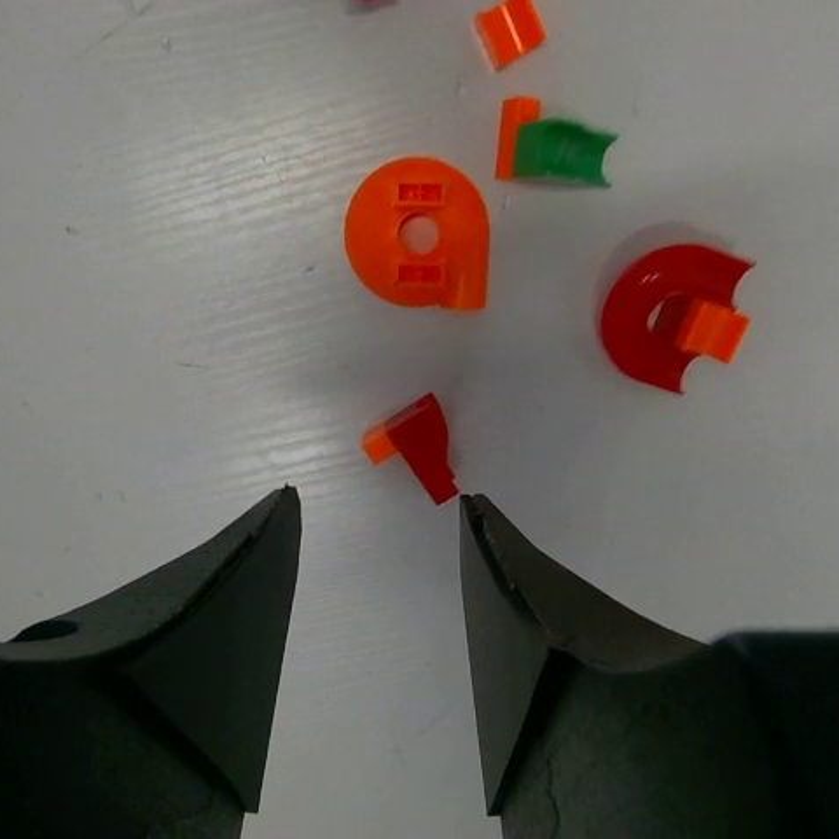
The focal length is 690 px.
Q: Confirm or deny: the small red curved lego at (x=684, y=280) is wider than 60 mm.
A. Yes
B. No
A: B
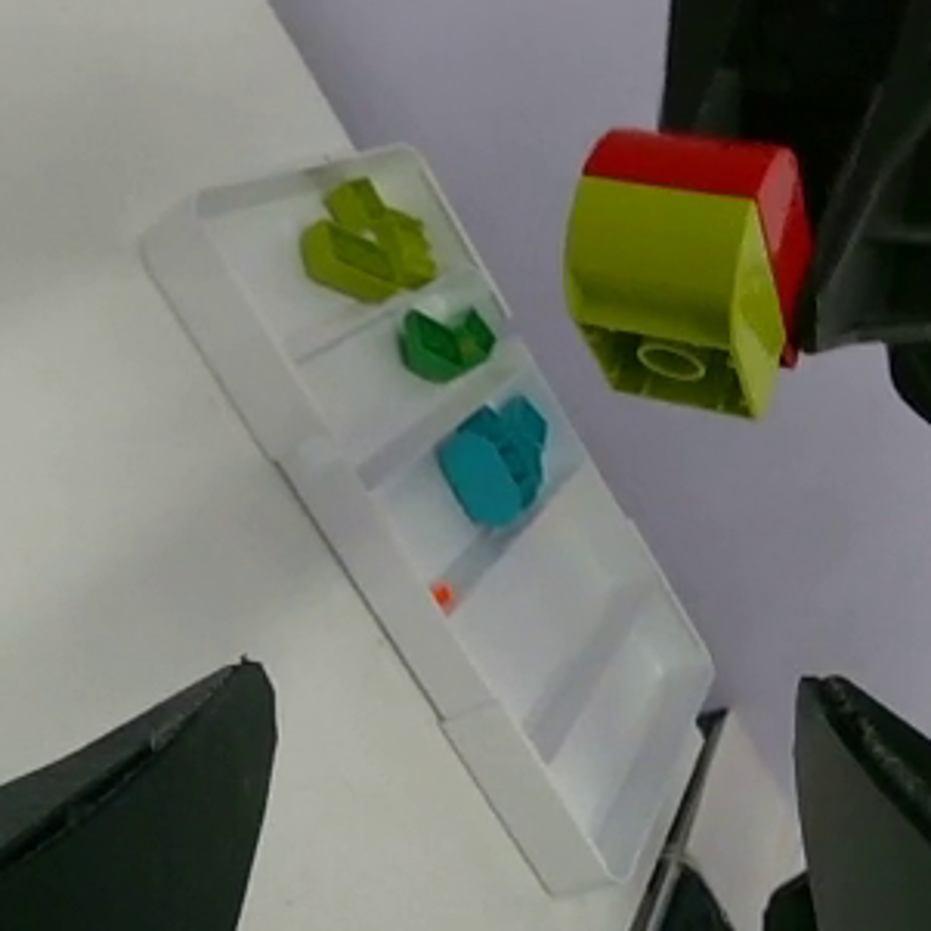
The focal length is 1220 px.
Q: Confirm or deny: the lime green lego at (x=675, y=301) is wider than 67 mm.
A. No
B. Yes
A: A
